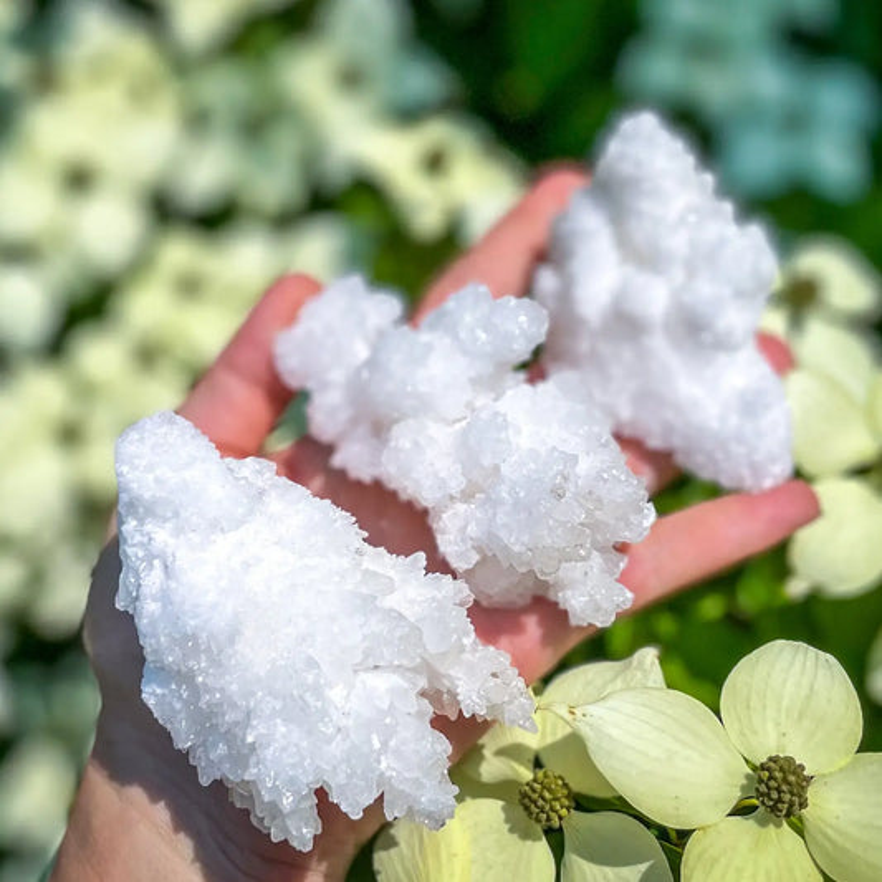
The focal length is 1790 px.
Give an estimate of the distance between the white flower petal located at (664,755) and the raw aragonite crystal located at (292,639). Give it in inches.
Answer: 3.0 in.
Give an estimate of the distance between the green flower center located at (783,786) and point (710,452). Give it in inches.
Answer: 4.4 in.
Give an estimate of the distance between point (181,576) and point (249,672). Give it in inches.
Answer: 0.9 in.
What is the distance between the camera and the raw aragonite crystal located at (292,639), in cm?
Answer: 35.7 cm.
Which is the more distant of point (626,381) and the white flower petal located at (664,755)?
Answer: Point (626,381).
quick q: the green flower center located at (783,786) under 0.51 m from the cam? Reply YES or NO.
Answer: YES.
